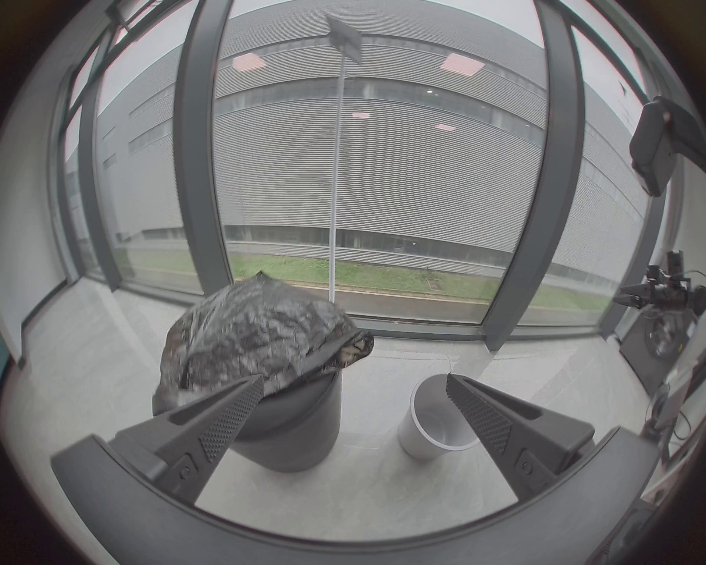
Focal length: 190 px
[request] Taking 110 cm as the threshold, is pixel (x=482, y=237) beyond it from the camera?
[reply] No.
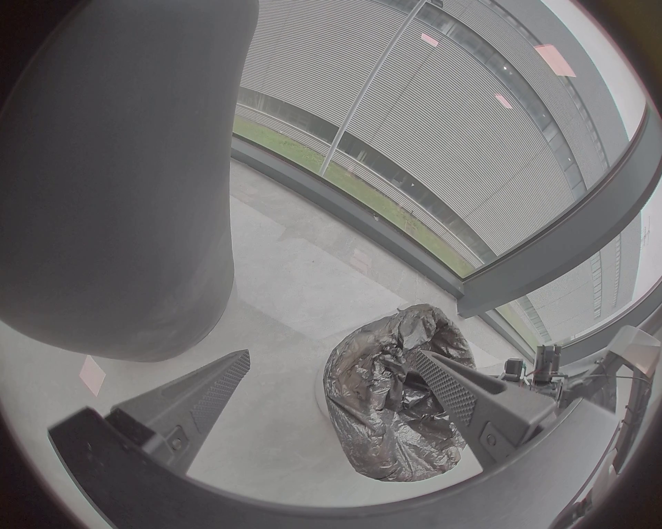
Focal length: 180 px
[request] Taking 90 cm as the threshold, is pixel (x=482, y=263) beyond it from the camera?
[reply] No.
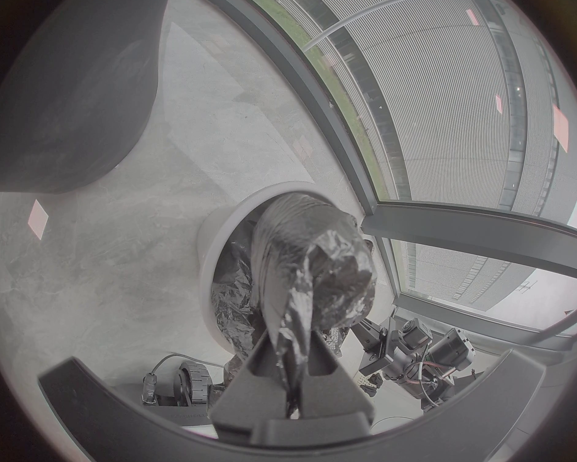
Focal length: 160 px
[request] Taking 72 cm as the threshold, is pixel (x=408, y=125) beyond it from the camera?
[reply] No.
